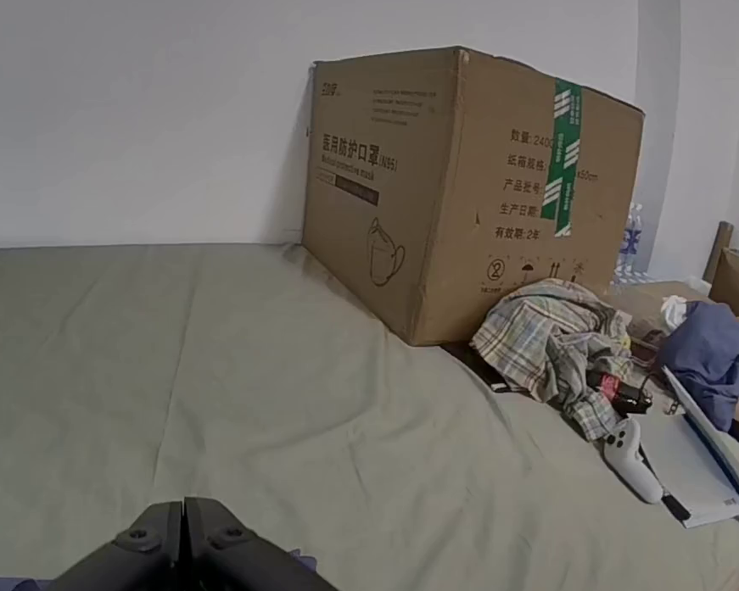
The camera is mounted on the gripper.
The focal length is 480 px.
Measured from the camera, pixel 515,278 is 908 mm away.
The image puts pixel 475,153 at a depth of 768 mm.
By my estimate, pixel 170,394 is 575 mm from the camera.
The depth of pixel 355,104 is 1015 mm.
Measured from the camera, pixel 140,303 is 806 mm away.
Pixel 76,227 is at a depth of 1052 mm.
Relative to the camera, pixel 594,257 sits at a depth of 1004 mm.
